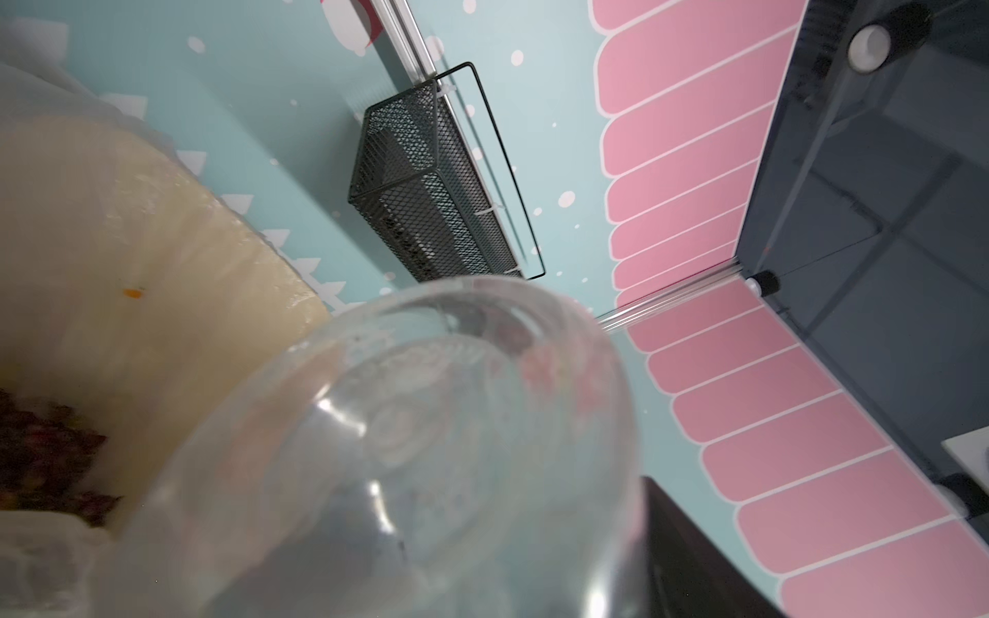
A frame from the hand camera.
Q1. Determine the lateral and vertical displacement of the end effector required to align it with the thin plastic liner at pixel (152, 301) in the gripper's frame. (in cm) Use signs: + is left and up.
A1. 25.8, -2.8

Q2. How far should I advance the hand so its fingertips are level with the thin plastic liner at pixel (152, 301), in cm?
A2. 16.5

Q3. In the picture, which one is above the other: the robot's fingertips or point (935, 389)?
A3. point (935, 389)

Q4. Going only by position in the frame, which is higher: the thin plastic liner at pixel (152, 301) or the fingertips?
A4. the thin plastic liner at pixel (152, 301)

